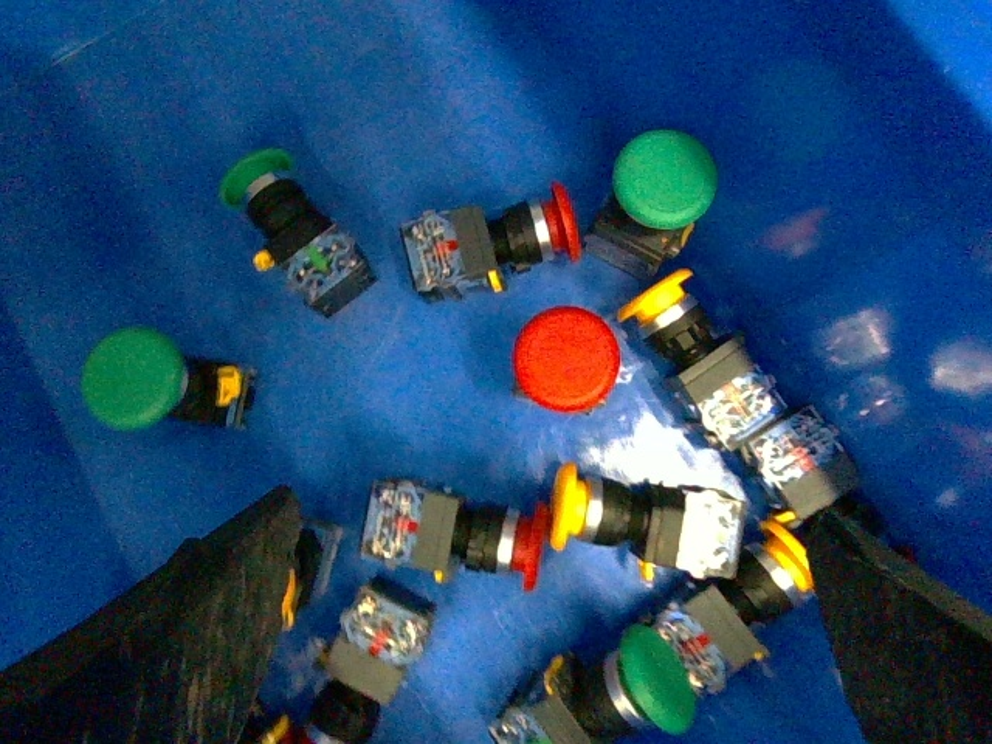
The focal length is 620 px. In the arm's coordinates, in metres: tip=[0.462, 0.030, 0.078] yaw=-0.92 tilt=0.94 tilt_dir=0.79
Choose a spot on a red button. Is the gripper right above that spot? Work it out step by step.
Red button: at (566, 352)
Going straight down, the gripper lands at: (584, 594)
Error right in the picture ~ -0.001 m
Error up in the picture ~ 0.075 m
Picture right, in the arm's axes = (cos(yaw), sin(yaw)) = (cos(-0.92), sin(-0.92)) = (0.606, -0.796)
Picture up, in the arm's axes = (-sin(yaw), cos(yaw)) = (0.796, 0.606)
Move = error right * picture right + error up * picture up = -0.001 * (0.606, -0.796) + 0.075 * (0.796, 0.606) = (0.059, 0.046) m
New position = tip + move = (0.462, 0.030) + (0.059, 0.046) = (0.521, 0.076) m
Length of the move = sqrt(0.059**2 + 0.046**2) = 0.075 m
Lined up (within 0.02 m)? 0.075 >= 0.02, so no
